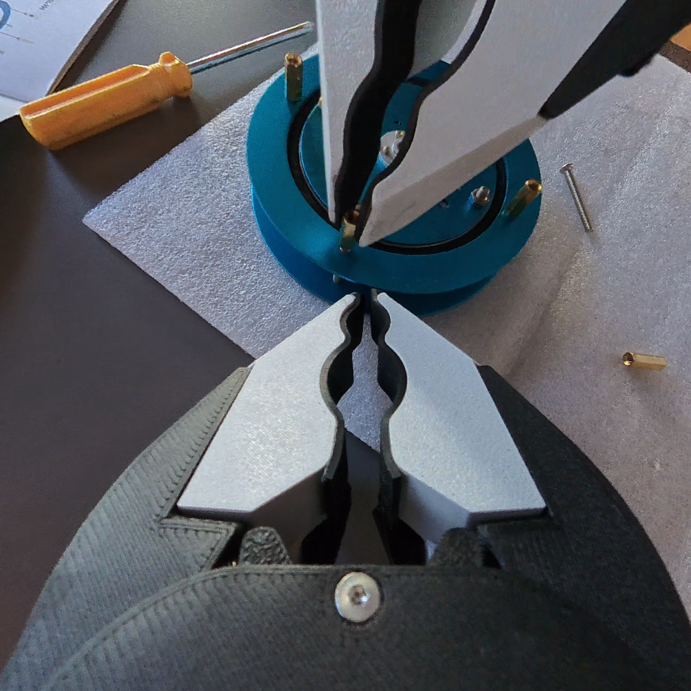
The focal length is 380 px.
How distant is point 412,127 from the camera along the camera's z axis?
0.089 meters

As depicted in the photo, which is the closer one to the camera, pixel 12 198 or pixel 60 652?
pixel 60 652

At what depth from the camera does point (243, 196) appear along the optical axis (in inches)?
6.65

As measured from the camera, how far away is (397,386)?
0.100 m

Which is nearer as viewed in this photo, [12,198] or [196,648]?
[196,648]

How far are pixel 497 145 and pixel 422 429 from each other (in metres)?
0.064

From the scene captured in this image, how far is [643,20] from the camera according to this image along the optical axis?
0.057m

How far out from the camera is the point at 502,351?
0.157 meters

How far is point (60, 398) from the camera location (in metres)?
0.142

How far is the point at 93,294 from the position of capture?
153mm

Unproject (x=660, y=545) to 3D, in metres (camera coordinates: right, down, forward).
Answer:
(0.119, 0.075, 0.140)

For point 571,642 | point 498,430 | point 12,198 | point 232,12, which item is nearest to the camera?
point 571,642

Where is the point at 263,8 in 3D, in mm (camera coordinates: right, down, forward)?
(-44, -185, 206)

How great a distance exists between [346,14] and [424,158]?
3.5 cm

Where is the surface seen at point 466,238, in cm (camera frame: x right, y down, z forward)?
(4.8, -4.3, 14.6)

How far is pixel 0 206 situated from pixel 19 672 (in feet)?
0.570

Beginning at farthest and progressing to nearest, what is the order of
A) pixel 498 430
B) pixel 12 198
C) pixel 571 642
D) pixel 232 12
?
pixel 232 12 > pixel 12 198 > pixel 498 430 > pixel 571 642

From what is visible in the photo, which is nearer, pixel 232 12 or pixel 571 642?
pixel 571 642

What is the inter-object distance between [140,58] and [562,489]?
0.811 feet

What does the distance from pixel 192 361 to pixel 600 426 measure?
163 millimetres

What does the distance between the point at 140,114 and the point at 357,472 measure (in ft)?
0.605

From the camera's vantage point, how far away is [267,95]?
152 millimetres

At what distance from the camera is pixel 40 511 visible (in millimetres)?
132
